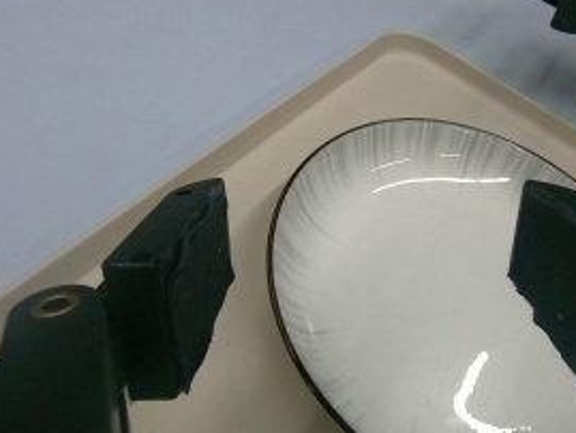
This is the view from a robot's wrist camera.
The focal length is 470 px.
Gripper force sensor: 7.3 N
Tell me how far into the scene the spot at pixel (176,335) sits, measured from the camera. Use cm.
7.7 centimetres.
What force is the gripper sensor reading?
7.3 N
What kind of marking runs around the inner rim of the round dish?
Grey streaks pointing inward
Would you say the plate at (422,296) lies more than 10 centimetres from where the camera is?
Yes.
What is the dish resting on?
A beige tray
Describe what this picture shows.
A shiny white plate with a dark edge and grey streaks sits on a beige tray, with the dark fingers of a gripper on either side.
